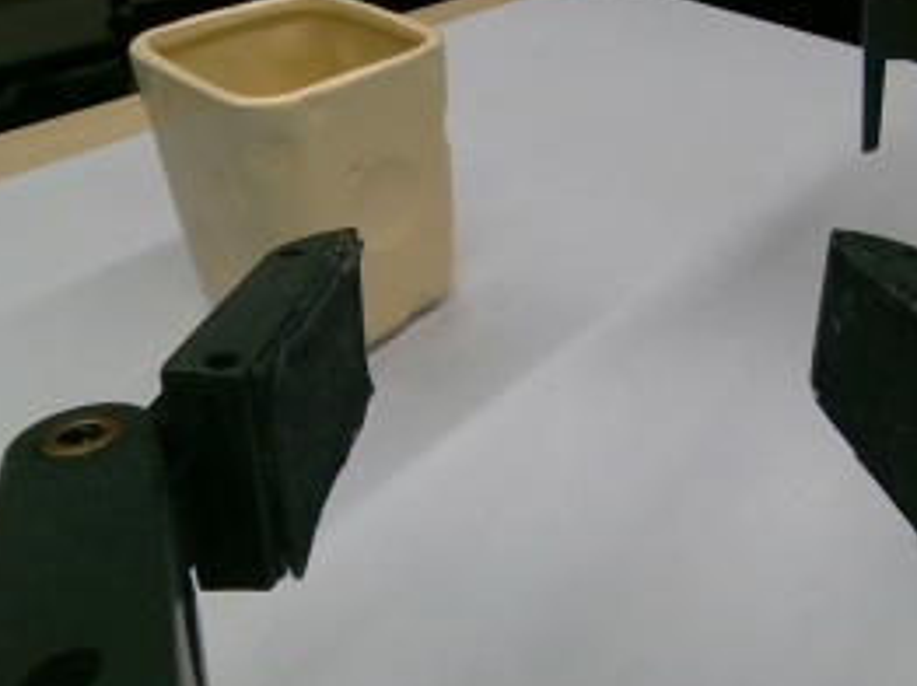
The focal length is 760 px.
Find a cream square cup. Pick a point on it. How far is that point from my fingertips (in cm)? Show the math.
Where the fingertips would meet: at (578, 250), depth ≈ 10.8 cm
Cream square cup: at (285, 64), depth ≈ 29.0 cm
Forward = object depth - fingertip depth = 29.0 - 10.8 = 18.2 cm
Right of the fingertips ≈ -10.4 cm
Down from the fingertips ≈ -7.9 cm
Straight-line distance = √(forward² + right² + down²) = √(18.2² + (-10.4)² + (-7.9)²) = 22.4 cm
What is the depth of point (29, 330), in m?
0.297
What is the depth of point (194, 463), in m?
0.067
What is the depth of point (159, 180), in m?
0.391
